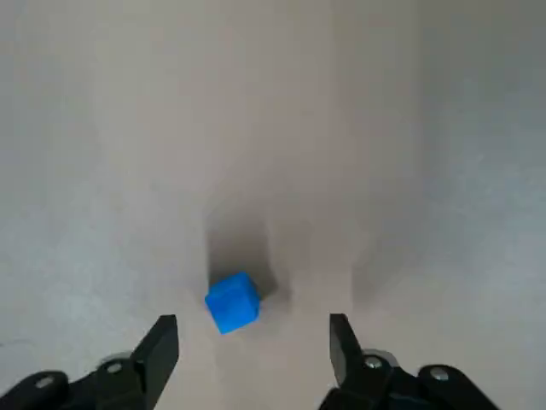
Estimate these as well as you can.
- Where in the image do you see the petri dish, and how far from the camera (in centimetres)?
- I can't tell, because I don't see any petri dish.
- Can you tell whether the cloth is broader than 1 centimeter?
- I can't tell, because I don't see any cloth.
